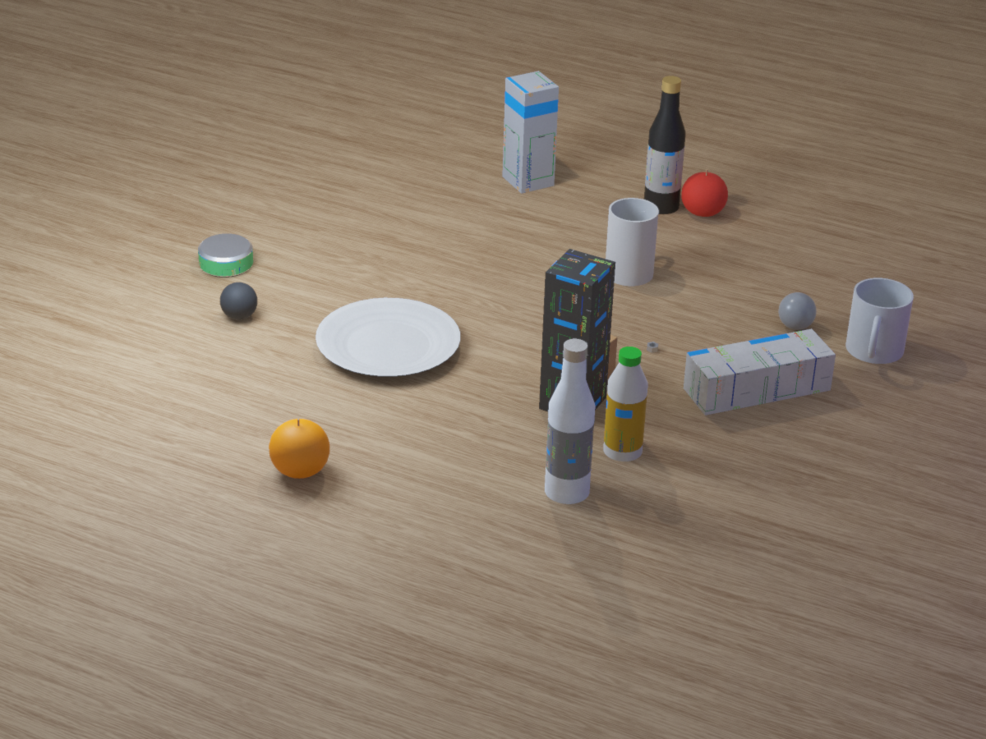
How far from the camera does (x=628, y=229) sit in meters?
2.957

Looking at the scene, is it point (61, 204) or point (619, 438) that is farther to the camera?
point (61, 204)

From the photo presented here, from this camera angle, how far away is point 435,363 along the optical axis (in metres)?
2.783

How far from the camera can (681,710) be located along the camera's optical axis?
2226 mm

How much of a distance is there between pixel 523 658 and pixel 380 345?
27.63 inches

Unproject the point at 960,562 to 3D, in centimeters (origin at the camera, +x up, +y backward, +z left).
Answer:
(-24.7, -246.3, -59.8)

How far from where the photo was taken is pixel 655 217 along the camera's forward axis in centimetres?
296.3

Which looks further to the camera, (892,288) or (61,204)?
(61,204)

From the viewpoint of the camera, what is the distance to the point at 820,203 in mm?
3253

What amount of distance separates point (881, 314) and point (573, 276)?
50.2 centimetres

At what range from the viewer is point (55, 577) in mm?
2395

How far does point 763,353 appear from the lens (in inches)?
108.05

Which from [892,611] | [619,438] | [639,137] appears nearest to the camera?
[892,611]

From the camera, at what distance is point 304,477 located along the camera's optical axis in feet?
8.398

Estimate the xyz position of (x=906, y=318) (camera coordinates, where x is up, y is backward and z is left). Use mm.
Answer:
(75, -2819, -605)

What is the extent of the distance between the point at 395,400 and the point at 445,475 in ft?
0.622

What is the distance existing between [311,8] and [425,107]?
50.3 cm
